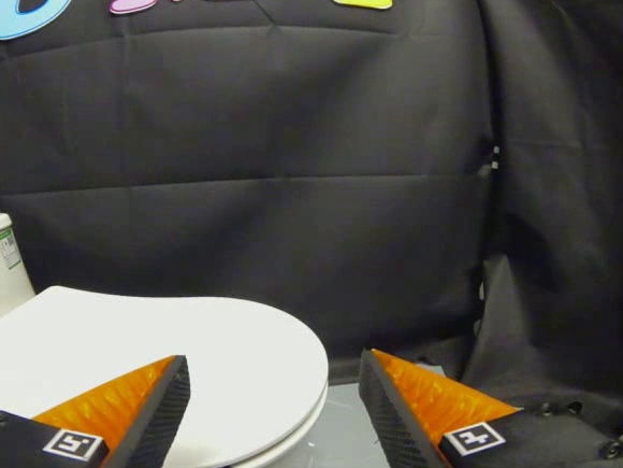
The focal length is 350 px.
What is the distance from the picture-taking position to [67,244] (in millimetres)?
632

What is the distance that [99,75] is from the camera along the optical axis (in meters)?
0.574

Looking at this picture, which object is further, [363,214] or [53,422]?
[363,214]

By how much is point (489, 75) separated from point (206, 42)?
72.5cm

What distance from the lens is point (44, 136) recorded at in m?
0.569

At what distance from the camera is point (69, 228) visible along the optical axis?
627 mm

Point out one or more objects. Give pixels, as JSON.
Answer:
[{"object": "white toilet", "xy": [93, 349]}]

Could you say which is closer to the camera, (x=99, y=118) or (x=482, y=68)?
(x=99, y=118)

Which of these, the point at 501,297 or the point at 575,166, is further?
the point at 501,297

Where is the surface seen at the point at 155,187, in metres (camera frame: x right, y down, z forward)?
(-0.316, -0.106, 0.660)

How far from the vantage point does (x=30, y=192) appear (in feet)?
1.918

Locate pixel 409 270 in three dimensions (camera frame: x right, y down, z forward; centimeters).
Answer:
(24.4, 10.5, 84.5)

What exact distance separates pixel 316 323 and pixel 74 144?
716 millimetres

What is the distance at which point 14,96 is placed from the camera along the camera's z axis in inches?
20.56

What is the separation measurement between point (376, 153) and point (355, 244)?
0.782ft

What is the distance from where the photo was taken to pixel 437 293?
0.888m

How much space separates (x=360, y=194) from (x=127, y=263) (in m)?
0.536

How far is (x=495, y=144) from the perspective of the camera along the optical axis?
2.694 feet
